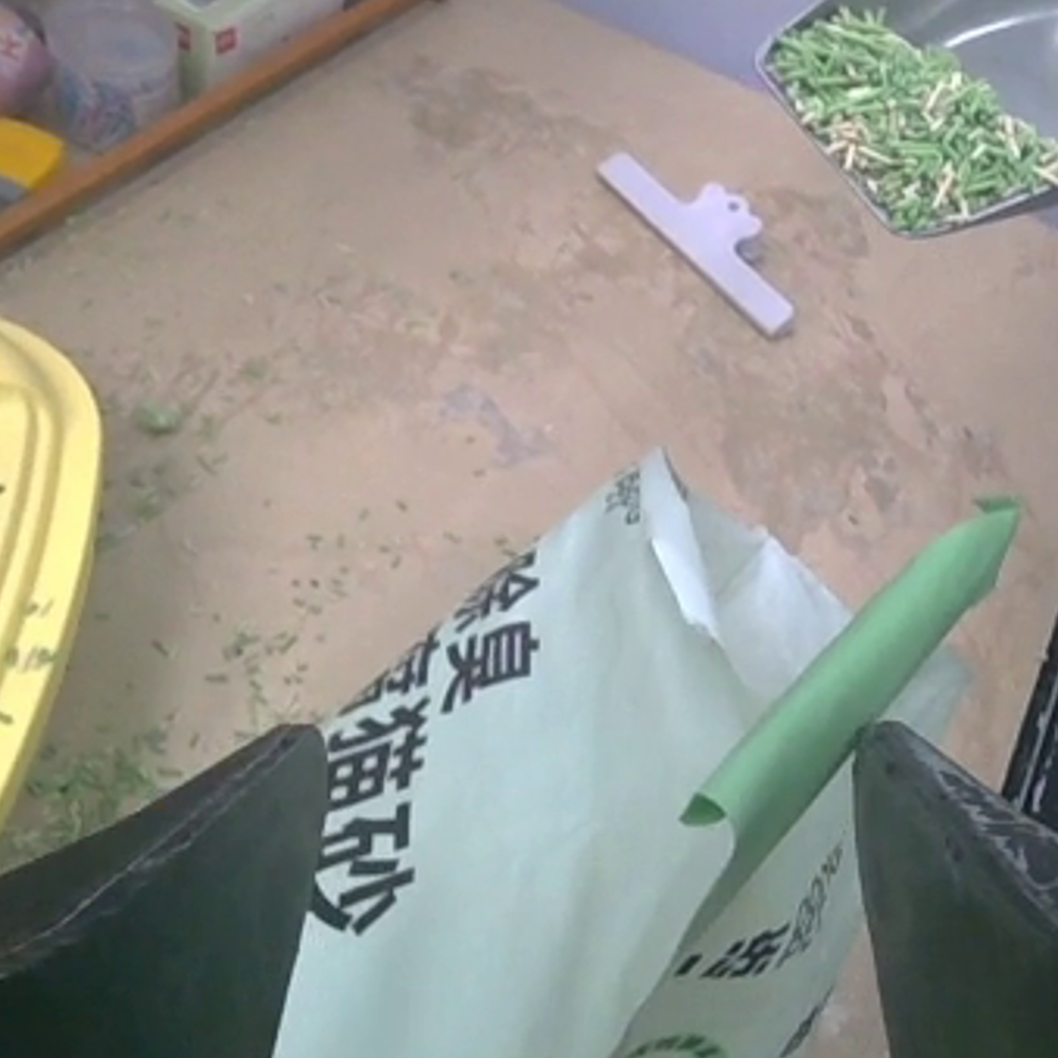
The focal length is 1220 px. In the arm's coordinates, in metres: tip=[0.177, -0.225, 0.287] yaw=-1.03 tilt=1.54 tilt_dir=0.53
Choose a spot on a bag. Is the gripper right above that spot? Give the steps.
Bag: at (588, 919)
Spot straight below the gripper: (511, 1019)
Offset right in the picture ≈ 0.012 m
Offset up in the picture ≈ 0.014 m
Picture right, in the arm's axes = (cos(yaw), sin(yaw)) = (cos(-1.03), sin(-1.03)) = (0.515, -0.857)
Picture up, in the arm's axes = (-sin(yaw), cos(yaw)) = (0.857, 0.515)
Move = offset right × picture right + offset up × picture up = 0.012 × (0.515, -0.857) + 0.014 × (0.857, 0.515) = (0.018, -0.003) m
Goal = tip + move = (0.177, -0.225) + (0.018, -0.003) = (0.195, -0.228) m
Distance to move = √(0.018² + (-0.003)²) = 0.018 m
Lined up (within 0.02 m)? 0.018 < 0.02, so yes
